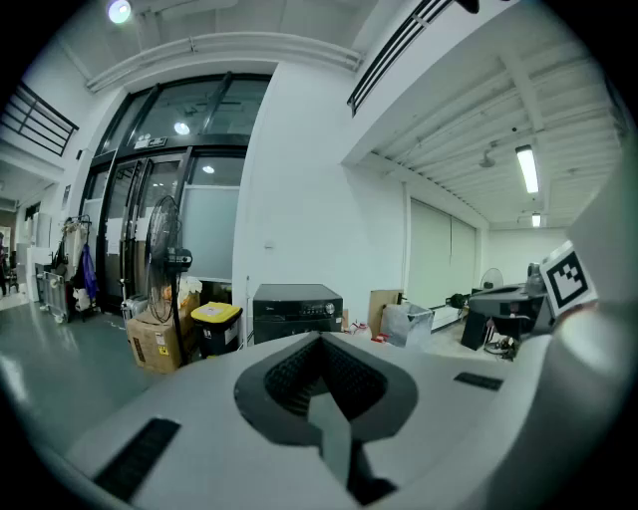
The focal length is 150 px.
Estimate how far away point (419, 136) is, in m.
1.310
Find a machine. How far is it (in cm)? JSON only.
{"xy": [296, 310], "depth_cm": 90.1}
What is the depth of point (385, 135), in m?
1.179
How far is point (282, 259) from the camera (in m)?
1.623
